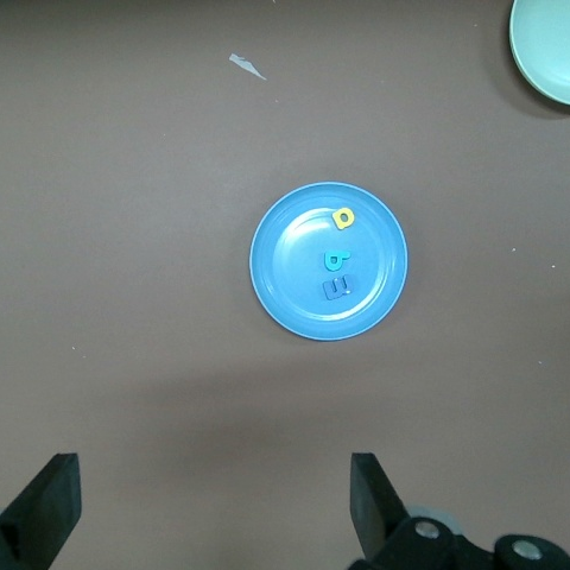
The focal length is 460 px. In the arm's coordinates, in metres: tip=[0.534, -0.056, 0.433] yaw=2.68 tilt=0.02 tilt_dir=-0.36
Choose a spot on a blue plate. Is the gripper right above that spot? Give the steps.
Blue plate: at (328, 282)
Spot straight below the gripper: (244, 307)
Gap right in the picture ≈ 0.108 m
Gap up in the picture ≈ 0.032 m
Picture right, in the arm's axes = (cos(yaw), sin(yaw)) = (cos(2.68), sin(2.68)) = (-0.895, 0.445)
Picture up, in the arm's axes = (-sin(yaw), cos(yaw)) = (-0.445, -0.895)
Move = gap right * picture right + gap up * picture up = 0.108 * (-0.895, 0.445) + 0.032 * (-0.445, -0.895) = (-0.111, 0.019) m
New position = tip + move = (0.534, -0.056) + (-0.111, 0.019) = (0.423, -0.037) m
Length of the move = sqrt((-0.111)^2 + 0.019^2) = 0.113 m
Lined up (within 0.02 m)? 0.113 >= 0.02, so no
